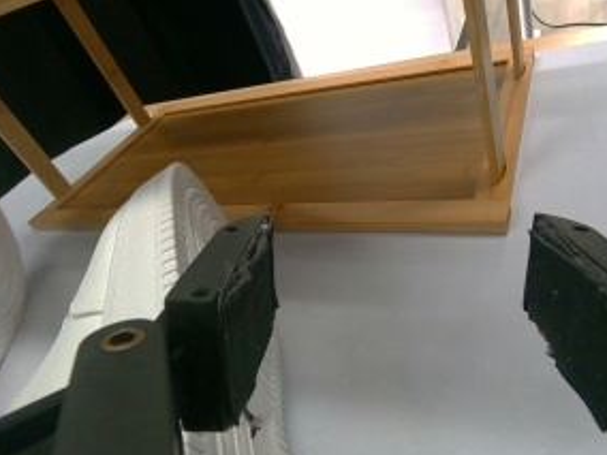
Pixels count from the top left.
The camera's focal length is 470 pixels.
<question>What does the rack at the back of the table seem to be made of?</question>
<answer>Wood or bamboo</answer>
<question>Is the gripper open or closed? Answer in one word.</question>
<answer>Open</answer>
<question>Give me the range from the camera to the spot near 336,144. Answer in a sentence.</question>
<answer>As far as I can tell, the spot near 336,144 is 15.6 inches from the camera.</answer>
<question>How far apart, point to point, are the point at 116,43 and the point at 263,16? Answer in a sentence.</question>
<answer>The actual distance between the point at 116,43 and the point at 263,16 is close to 21.6 inches.</answer>
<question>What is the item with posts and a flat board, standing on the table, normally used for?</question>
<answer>It is normally used for holding or storing things.</answer>
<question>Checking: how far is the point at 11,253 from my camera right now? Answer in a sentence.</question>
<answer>The point at 11,253 has a depth from the camera of 15.2 inches.</answer>
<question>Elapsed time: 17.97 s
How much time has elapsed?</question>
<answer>17.97 s</answer>
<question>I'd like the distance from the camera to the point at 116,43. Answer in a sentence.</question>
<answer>Relative to the camera, the point at 116,43 sits at a depth of 64.5 inches.</answer>
